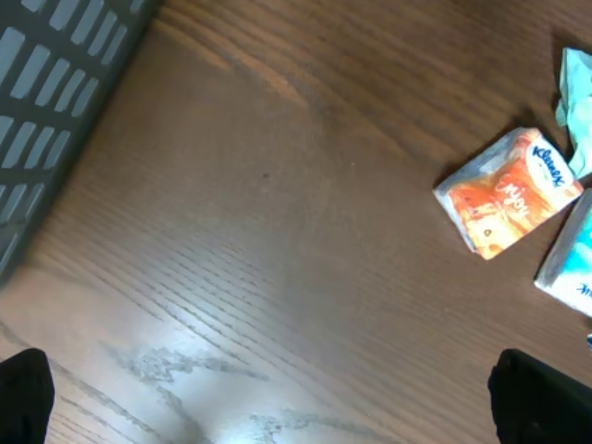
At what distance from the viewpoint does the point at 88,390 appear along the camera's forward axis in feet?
1.060

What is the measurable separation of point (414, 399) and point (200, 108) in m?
0.252

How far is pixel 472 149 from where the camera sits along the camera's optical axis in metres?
0.316

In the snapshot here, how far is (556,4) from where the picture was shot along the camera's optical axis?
0.312 metres

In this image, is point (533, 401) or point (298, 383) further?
point (298, 383)

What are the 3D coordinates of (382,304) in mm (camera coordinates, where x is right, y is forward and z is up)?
(59, 320, -57)

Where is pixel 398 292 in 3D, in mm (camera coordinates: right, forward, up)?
(70, 320, -48)

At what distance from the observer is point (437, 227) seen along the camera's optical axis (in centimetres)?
31.8

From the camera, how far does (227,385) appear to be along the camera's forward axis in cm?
32.3

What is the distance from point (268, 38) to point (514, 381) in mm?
281

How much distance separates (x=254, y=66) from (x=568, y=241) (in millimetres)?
236

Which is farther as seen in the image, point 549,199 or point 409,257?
point 409,257

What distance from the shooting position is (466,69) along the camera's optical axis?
31.4 cm

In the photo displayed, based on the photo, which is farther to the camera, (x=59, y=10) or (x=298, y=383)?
(x=298, y=383)

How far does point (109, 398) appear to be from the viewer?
0.323m

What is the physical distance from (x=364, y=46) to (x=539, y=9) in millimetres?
119

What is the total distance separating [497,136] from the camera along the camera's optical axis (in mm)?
316

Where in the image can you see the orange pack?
[510, 192]
